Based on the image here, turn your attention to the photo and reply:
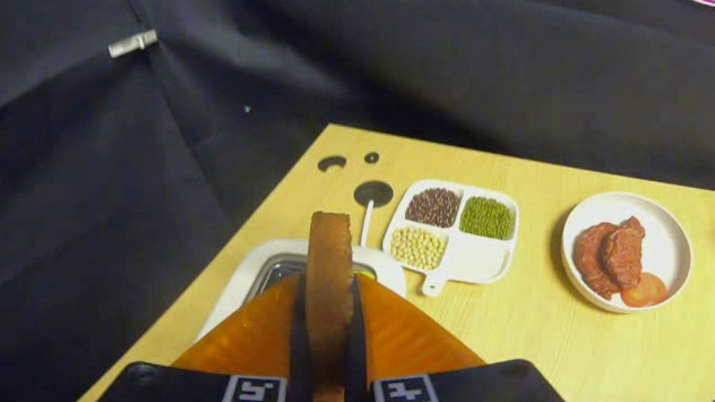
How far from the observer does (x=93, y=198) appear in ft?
1.847

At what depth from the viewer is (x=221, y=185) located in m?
0.830

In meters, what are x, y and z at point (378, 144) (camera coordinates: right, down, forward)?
(0.035, -0.105, 0.598)

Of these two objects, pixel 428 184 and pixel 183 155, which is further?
pixel 183 155

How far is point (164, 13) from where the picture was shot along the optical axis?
20.43 inches

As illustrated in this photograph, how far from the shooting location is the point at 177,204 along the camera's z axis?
2.437 feet

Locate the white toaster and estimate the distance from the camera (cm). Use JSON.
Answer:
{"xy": [263, 274], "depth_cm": 24.9}

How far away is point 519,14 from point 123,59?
0.651 m

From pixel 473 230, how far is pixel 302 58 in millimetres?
423

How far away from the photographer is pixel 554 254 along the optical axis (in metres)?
0.410

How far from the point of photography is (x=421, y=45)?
488 mm

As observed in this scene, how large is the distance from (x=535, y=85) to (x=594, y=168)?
0.206 meters

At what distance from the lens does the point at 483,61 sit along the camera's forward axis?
472mm

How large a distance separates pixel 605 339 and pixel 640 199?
0.744 feet

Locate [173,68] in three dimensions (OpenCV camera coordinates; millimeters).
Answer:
(-360, -283, 613)

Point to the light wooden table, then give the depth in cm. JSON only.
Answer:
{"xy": [540, 336], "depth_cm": 33.5}

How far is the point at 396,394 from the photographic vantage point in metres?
0.075

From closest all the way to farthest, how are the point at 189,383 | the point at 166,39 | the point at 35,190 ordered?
the point at 189,383
the point at 35,190
the point at 166,39

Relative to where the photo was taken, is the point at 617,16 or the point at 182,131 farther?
the point at 182,131

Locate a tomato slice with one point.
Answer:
[645, 291]
